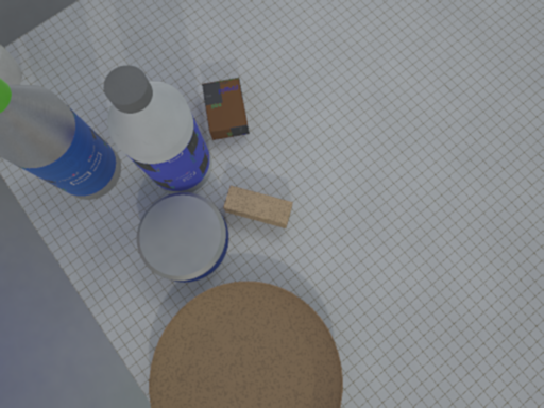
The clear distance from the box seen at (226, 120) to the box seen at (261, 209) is 5.9 centimetres.
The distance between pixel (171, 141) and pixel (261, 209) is 12.2 centimetres.
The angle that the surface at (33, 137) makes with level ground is 60°.
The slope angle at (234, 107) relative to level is 0°.
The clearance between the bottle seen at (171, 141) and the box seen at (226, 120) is 1.0 centimetres.
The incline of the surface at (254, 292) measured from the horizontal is 34°.
